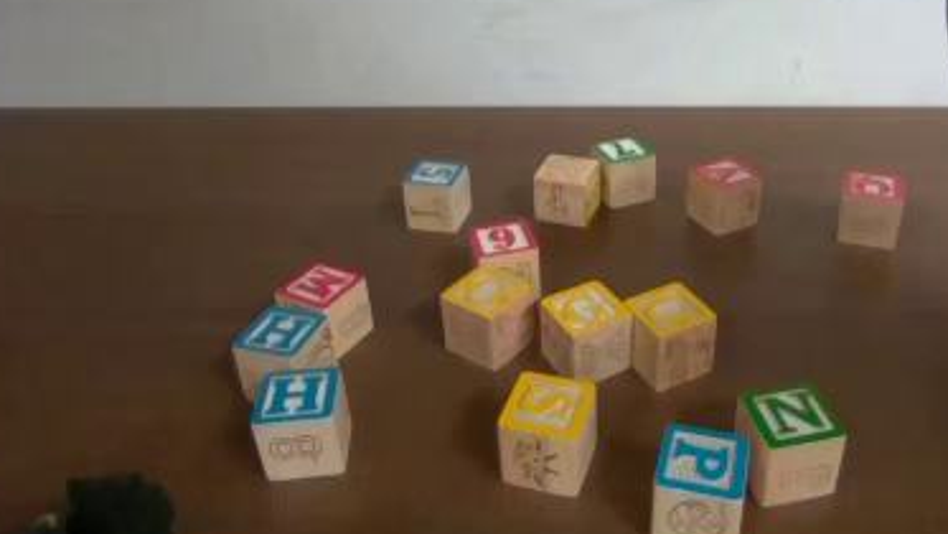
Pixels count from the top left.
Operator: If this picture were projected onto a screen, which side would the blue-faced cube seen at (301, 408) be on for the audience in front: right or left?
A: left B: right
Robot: A
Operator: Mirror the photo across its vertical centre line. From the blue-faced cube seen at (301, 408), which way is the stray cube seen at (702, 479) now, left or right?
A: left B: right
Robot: A
